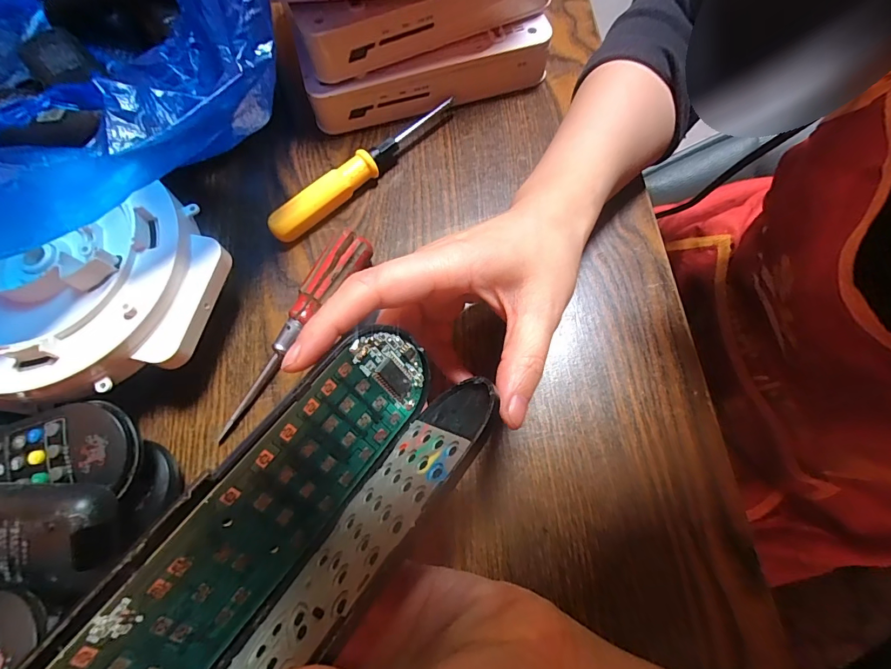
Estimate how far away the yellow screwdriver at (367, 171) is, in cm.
29.0
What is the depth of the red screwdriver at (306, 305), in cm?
24.8
